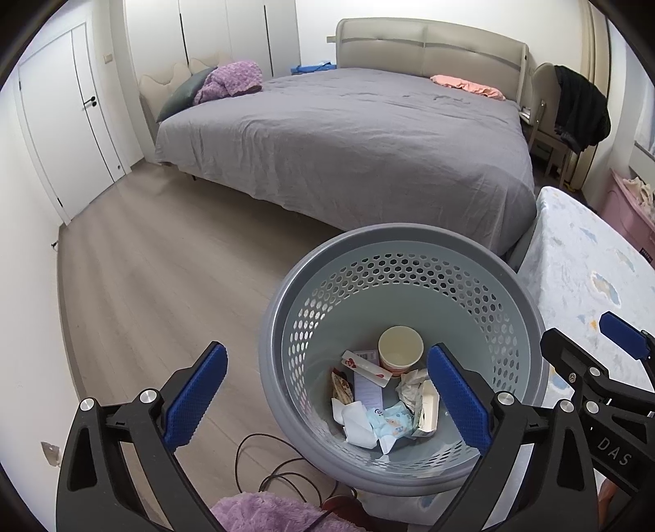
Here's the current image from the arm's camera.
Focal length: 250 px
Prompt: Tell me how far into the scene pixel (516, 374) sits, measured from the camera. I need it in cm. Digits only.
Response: 18.1

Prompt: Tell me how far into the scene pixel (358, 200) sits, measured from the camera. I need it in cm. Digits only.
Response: 55.6

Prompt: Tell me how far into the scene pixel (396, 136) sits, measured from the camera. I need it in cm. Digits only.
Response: 44.1

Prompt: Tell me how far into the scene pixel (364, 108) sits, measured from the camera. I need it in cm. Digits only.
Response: 57.5

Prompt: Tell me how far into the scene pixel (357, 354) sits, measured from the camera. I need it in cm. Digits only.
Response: 39.5

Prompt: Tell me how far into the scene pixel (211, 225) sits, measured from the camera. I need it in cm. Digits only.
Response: 105.5

